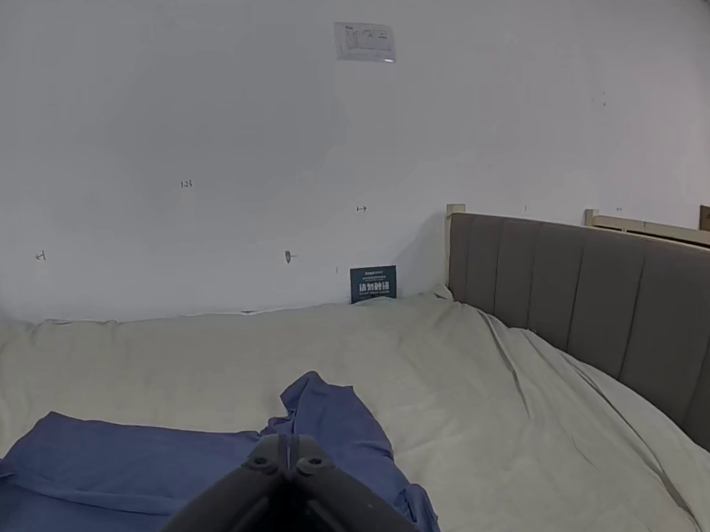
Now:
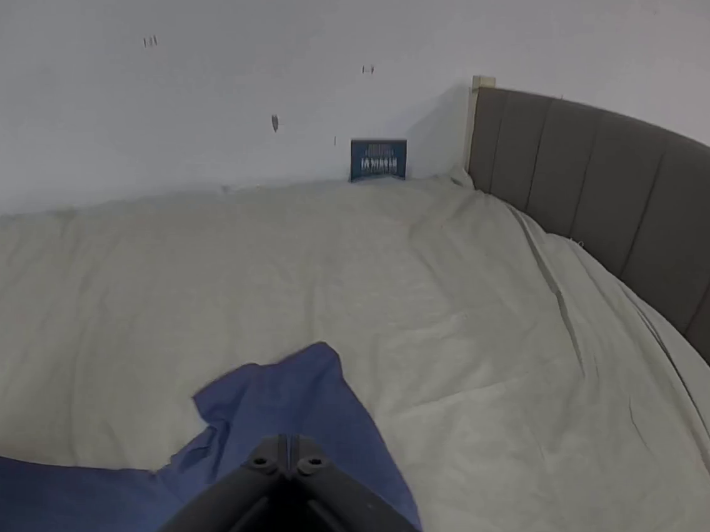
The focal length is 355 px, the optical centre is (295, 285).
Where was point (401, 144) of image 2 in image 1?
[391, 269]
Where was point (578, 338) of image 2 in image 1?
[526, 398]
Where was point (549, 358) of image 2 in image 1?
[503, 414]
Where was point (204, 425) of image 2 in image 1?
hidden
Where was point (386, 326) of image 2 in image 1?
[382, 405]
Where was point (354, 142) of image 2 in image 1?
[353, 270]
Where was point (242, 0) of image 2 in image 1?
[259, 153]
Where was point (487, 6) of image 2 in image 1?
[455, 141]
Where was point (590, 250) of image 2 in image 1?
[542, 334]
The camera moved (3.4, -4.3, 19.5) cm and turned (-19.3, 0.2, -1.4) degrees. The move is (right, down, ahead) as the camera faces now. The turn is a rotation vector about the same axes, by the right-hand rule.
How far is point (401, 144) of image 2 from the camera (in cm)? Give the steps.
Same point in image 1: (391, 269)
Lens distortion: too large to triangulate
Depth by eye ≈ 99.7 cm
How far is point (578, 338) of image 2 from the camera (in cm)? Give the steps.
Same point in image 1: (526, 398)
Lens distortion: too large to triangulate
Depth by eye ≈ 36.3 cm
